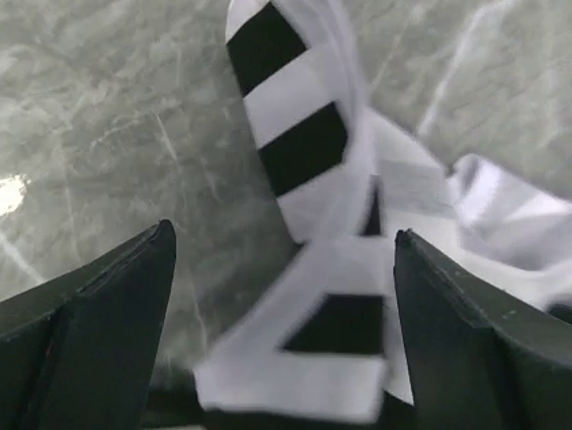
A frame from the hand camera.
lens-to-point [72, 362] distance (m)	0.090
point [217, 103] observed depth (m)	0.200
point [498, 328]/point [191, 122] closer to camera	point [498, 328]
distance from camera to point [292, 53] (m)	0.182
